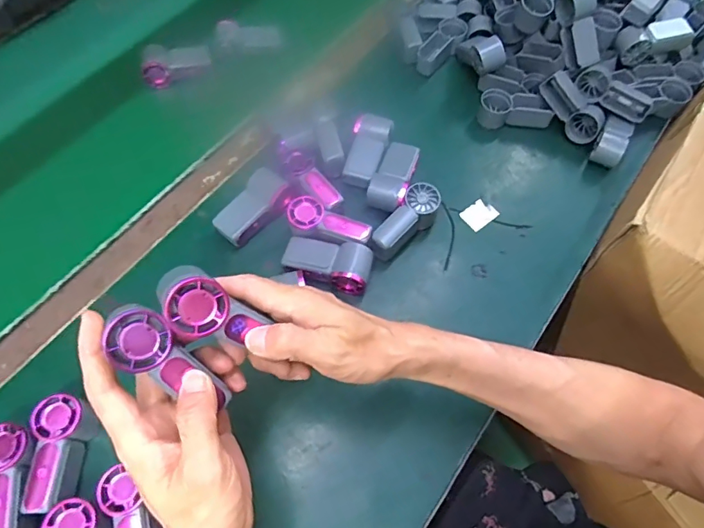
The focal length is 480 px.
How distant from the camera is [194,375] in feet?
1.04

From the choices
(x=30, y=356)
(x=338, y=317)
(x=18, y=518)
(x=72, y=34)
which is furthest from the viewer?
(x=72, y=34)

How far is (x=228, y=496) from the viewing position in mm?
295

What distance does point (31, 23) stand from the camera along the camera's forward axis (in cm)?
75.2

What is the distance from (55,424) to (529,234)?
0.51 metres

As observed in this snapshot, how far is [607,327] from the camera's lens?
1.807ft

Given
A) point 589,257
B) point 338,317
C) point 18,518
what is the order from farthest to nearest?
point 589,257, point 18,518, point 338,317

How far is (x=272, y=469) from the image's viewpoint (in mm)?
459

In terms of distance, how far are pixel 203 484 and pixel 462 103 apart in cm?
54.7

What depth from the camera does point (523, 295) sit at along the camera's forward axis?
521 millimetres

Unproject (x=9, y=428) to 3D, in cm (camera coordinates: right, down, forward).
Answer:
(-29.1, 14.0, 41.8)

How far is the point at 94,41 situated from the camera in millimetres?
818

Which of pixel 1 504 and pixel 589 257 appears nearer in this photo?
pixel 1 504

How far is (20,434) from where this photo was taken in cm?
41.6

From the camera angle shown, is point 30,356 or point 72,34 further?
point 72,34

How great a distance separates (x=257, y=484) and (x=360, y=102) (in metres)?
0.45

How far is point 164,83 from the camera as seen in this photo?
66.4 cm

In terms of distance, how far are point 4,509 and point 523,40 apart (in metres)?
0.74

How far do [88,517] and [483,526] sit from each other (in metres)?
0.37

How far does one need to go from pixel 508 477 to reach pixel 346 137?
1.425ft

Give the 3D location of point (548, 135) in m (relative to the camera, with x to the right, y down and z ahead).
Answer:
(0.254, -0.166, 0.609)

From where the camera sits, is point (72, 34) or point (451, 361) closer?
point (451, 361)

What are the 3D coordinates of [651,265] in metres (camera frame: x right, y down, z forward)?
(0.302, 0.002, 0.471)
